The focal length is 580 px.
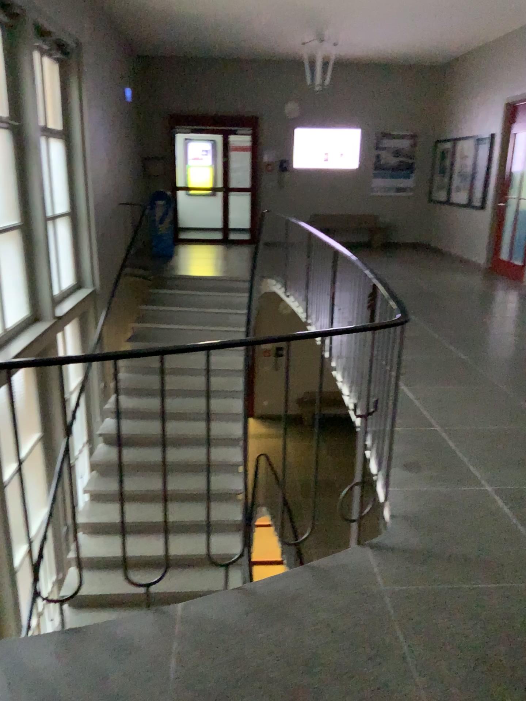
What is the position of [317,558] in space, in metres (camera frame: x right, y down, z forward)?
(0.22, 0.83, 2.25)

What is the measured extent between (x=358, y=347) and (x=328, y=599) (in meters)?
2.38

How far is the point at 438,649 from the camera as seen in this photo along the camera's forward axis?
182 cm

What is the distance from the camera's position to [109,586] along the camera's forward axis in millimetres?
1940

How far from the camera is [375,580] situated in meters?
2.12

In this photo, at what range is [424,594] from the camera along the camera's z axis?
206 cm

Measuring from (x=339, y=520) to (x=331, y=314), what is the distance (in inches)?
84.1

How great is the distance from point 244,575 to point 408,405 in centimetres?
195

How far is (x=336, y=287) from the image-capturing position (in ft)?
14.0

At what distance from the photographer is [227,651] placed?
5.88 ft

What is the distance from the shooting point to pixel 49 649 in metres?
1.77

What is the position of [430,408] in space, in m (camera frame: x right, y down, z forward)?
(1.07, 0.41, 3.71)

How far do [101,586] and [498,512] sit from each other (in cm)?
170

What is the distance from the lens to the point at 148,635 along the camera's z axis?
1.84m

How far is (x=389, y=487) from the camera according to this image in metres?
2.75

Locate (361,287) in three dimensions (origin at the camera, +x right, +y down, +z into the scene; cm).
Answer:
(70, -39, 409)
